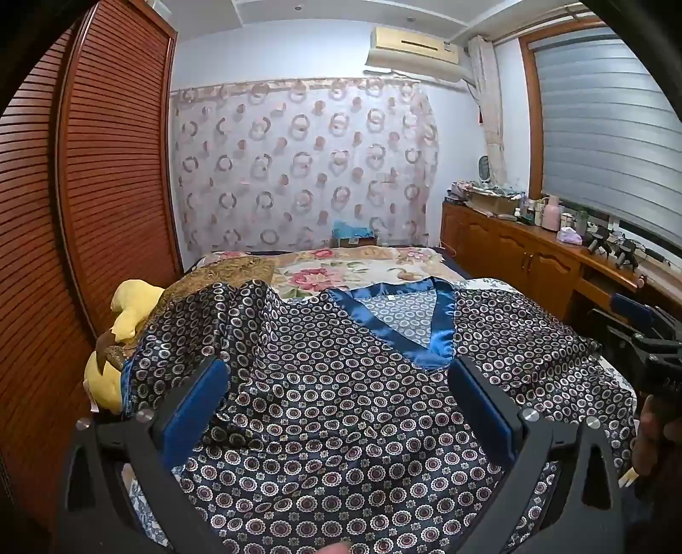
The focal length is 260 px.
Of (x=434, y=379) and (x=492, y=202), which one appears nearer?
(x=434, y=379)

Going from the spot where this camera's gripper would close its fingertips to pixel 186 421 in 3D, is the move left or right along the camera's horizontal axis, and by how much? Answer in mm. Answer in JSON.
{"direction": "left", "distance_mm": 50}

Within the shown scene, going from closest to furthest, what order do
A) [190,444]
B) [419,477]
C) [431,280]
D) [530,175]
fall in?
[190,444], [419,477], [431,280], [530,175]

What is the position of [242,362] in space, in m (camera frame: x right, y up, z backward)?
(-0.107, -0.087, -0.270)

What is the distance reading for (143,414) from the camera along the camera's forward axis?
58 millimetres

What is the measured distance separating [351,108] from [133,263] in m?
1.928

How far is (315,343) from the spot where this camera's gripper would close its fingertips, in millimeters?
232

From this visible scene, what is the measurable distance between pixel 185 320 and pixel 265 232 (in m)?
1.934

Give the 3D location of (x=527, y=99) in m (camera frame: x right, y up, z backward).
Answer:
(1.485, 1.455, -1.260)

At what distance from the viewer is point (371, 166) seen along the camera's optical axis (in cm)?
204.4

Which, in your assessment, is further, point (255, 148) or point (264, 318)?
point (255, 148)

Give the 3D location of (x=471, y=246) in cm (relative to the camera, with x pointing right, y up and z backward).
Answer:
(106.4, 30.1, -190.4)

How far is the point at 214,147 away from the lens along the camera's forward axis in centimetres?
177.3

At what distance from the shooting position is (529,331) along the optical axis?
0.355 m

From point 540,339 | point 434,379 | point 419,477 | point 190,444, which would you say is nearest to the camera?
point 190,444

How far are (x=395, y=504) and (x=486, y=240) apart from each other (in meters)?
1.934

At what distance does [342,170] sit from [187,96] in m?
1.549

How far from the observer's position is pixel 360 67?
5.397 ft

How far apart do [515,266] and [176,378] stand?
1.772 meters

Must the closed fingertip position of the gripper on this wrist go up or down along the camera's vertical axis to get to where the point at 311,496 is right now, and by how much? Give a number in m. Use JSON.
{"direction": "down", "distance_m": 0.135}

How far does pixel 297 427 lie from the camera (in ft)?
0.759

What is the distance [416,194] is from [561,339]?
2.065 meters

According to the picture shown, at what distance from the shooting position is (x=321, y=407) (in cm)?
25.7

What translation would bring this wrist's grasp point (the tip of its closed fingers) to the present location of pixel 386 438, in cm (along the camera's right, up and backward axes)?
(4.5, -11.0, -8.1)

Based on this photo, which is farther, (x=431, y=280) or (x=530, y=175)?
(x=530, y=175)

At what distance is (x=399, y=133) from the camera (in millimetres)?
1930

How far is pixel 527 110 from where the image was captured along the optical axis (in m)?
1.316
